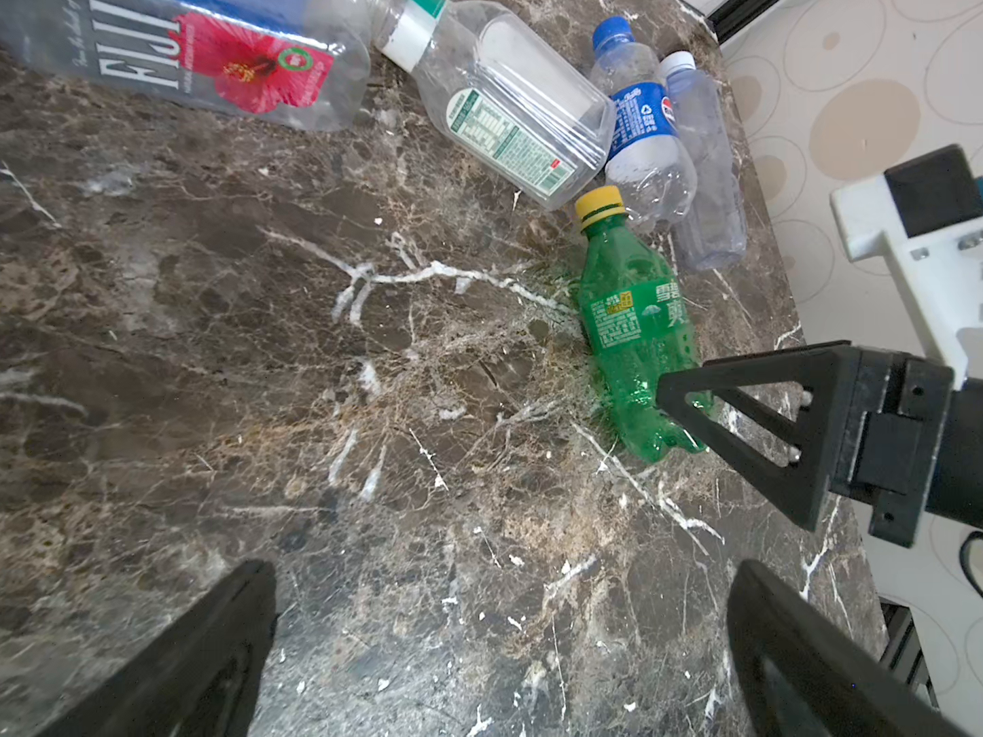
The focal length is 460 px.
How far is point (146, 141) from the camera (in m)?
0.18
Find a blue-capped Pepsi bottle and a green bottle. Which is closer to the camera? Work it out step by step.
Blue-capped Pepsi bottle: pixel (640, 126), depth ≈ 32.5 cm
Green bottle: pixel (633, 325), depth ≈ 27.8 cm
Comparison: 27.8 < 32.5
Closer: green bottle
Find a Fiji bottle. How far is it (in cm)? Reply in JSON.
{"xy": [191, 28], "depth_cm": 15.8}
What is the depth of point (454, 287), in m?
0.26
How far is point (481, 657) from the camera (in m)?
0.22
